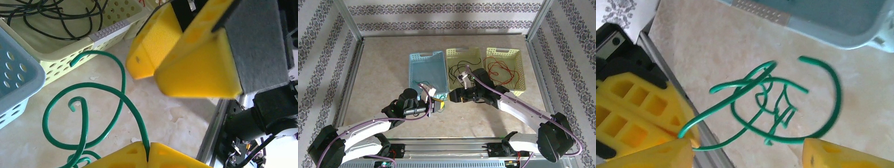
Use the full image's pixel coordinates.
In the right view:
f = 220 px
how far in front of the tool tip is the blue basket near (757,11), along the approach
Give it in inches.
5.2 in.
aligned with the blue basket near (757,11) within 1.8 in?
Yes.
